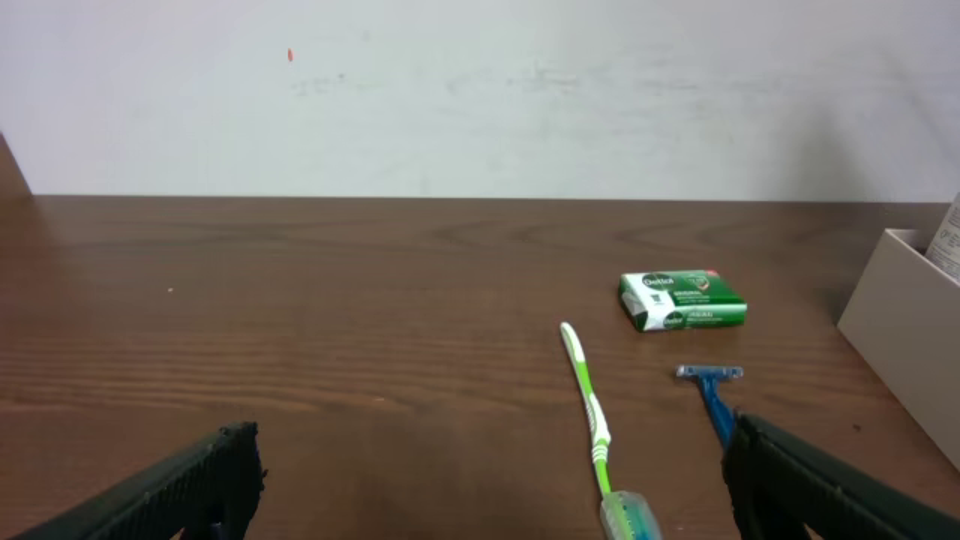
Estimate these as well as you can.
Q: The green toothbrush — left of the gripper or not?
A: no
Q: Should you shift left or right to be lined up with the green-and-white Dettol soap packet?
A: right
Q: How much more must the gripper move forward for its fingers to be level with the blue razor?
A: 202 mm
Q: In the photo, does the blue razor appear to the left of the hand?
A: no
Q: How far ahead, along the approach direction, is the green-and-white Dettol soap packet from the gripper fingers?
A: 263 mm
